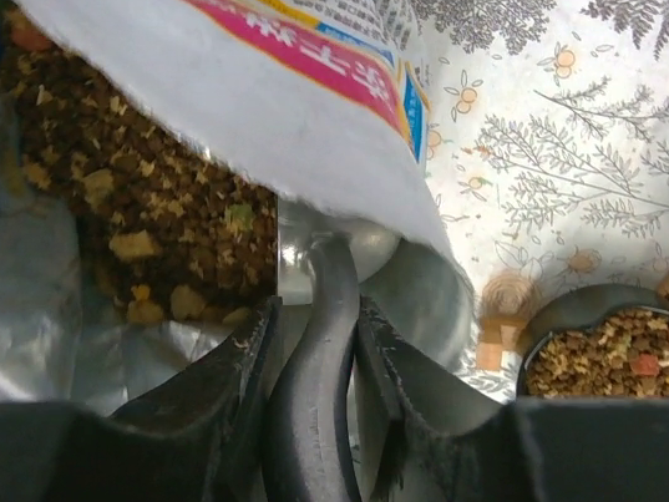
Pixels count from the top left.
### Report the depth value at point (431, 223). Roughly is fine.
Approx. 153 mm.

### Report the depth value at point (330, 328). Roughly is fine.
Approx. 115 mm.

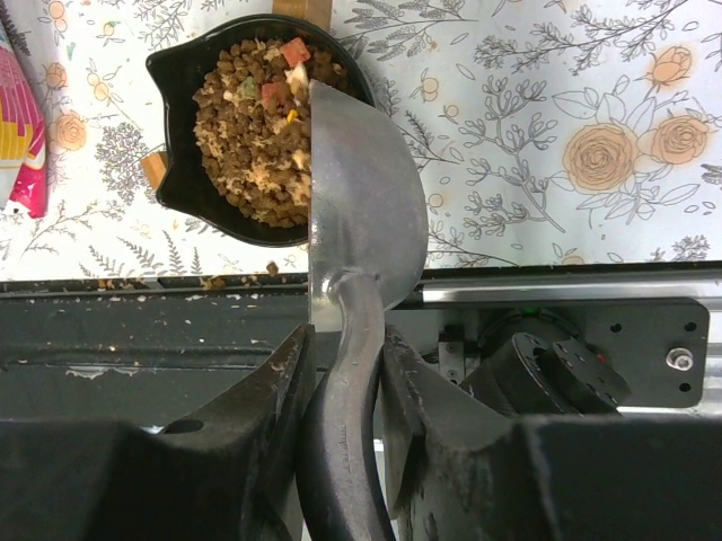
### Report the depth value at point (500, 317). Roughly is fine.
Approx. 311 mm.

### Report the depth value at point (143, 409). Roughly is fine.
Approx. 415 mm.

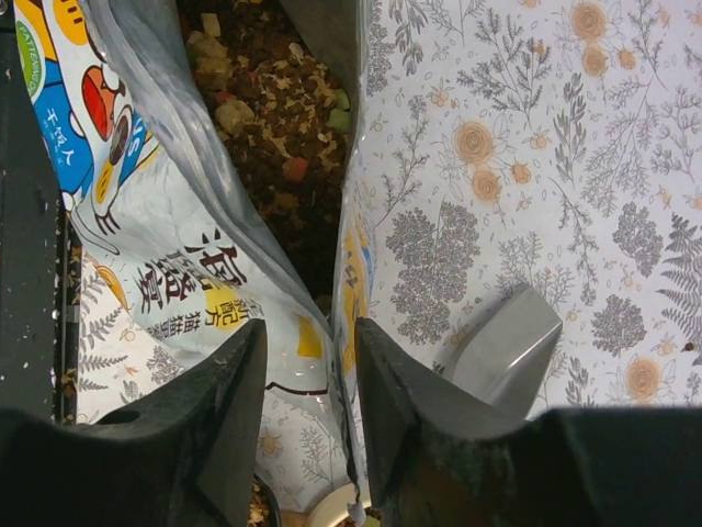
### Report the depth value at point (244, 460). Roughly is fine.
Approx. 103 mm.

### Report the depth value at point (632, 189). Roughly is fine.
Approx. 498 mm.

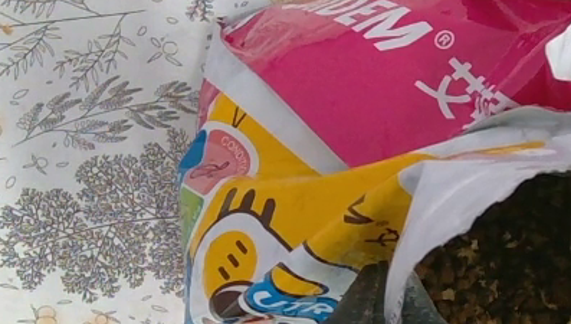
### Report the depth value at point (143, 278). Roughly is fine.
Approx. 385 mm.

### Report the depth value at point (213, 272). Roughly is fine.
Approx. 185 mm.

